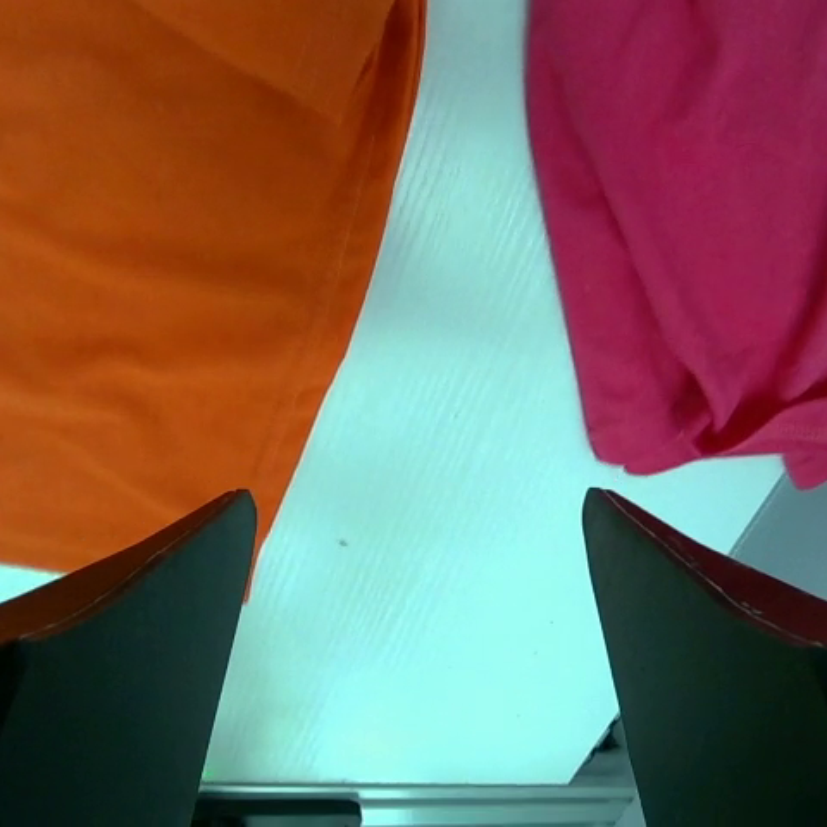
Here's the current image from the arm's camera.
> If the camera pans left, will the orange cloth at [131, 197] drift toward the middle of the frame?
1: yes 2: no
1
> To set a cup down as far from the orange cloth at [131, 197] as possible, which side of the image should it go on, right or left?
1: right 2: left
1
